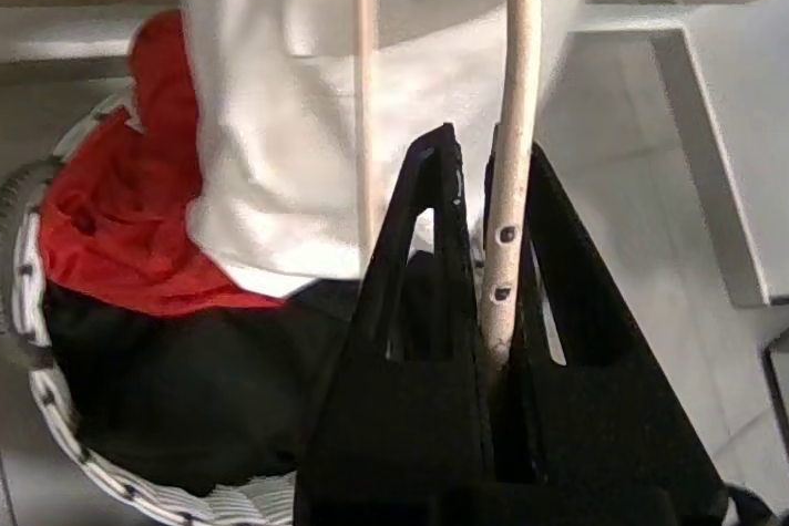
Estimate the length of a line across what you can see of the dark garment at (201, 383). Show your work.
Physical span ≈ 12.9 cm
Edge pixels: (200, 310), (203, 494)
Span in pixels = √((203 − 200)² + (494 − 310)²) = 184 px
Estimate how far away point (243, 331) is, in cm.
49.3
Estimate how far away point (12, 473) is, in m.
0.674
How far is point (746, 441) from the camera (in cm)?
144.9
